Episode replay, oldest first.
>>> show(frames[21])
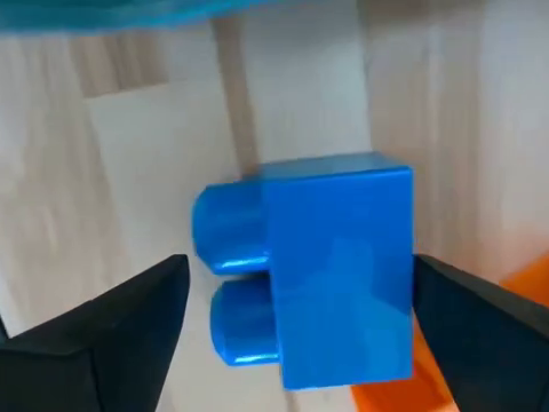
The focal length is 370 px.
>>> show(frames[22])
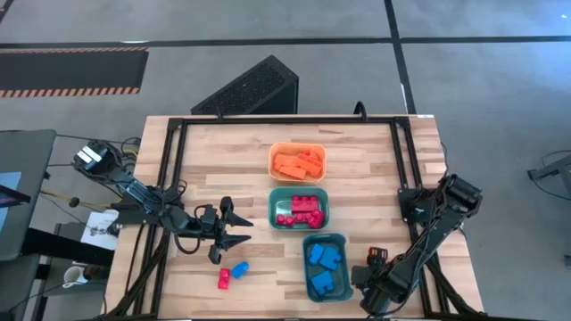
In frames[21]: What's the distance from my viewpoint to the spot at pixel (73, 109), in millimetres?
~111 mm
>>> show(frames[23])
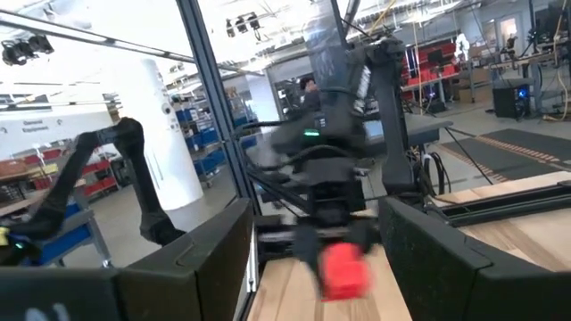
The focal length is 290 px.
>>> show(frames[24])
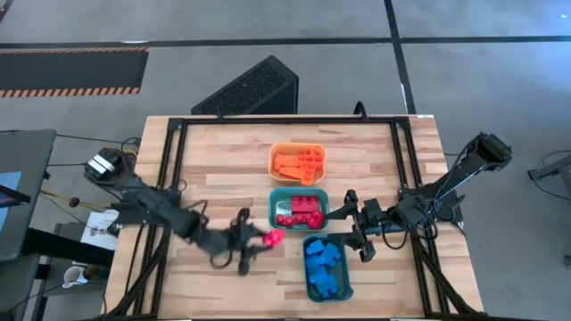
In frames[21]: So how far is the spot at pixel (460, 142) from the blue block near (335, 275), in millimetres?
~64 mm
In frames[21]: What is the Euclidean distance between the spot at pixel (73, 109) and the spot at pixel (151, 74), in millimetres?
~26 mm
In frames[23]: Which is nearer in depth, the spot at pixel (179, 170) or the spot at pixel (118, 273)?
the spot at pixel (118, 273)
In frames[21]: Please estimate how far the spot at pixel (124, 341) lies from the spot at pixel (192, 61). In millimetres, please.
~81 mm
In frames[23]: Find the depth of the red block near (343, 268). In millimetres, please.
~287 mm
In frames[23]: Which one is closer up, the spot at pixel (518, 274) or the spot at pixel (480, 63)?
the spot at pixel (518, 274)
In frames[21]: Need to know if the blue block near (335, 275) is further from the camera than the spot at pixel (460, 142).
no
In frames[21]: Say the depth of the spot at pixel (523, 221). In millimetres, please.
~133 mm
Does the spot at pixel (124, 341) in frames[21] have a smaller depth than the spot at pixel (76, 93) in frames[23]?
yes
